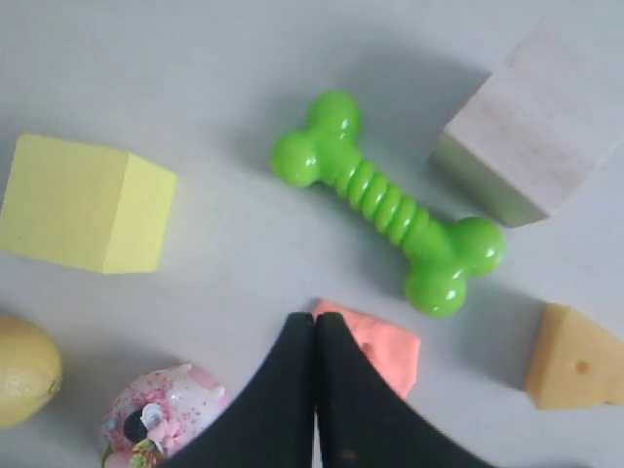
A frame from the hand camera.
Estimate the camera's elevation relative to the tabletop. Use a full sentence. The lens's height over the tabletop is 11.1 inches.
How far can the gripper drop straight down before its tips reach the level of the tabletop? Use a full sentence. To bring its tips level with the tabletop, the hand must descend 6.3 inches.
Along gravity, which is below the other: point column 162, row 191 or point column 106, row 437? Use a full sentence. The one that's lower is point column 162, row 191.
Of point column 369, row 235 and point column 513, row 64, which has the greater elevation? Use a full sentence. Of point column 369, row 235 and point column 513, row 64, point column 513, row 64 is higher.
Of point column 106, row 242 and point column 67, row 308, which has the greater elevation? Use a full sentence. Of point column 106, row 242 and point column 67, row 308, point column 106, row 242 is higher.
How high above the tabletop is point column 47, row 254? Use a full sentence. Relative to the tabletop, the height of point column 47, row 254 is 2.3 inches.
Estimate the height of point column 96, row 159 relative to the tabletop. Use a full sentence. Relative to the tabletop, the height of point column 96, row 159 is 2.4 inches.
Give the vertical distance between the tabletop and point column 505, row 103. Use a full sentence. Relative to the tabletop, the height of point column 505, row 103 is 2.4 inches.
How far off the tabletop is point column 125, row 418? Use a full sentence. Relative to the tabletop, the height of point column 125, row 418 is 1.7 inches.
